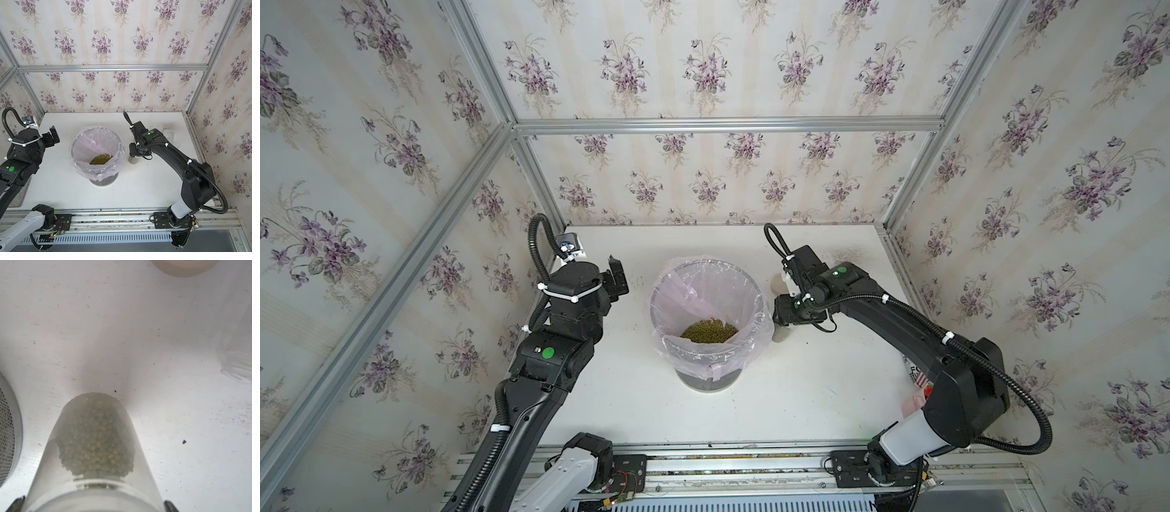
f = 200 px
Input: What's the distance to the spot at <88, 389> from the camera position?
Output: Roughly 0.216 m from the viewpoint.
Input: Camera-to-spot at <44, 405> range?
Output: 0.217 m.
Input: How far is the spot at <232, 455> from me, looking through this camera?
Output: The depth is 0.227 m.
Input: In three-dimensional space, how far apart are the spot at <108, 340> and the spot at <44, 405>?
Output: Somewhere around 0.098 m.
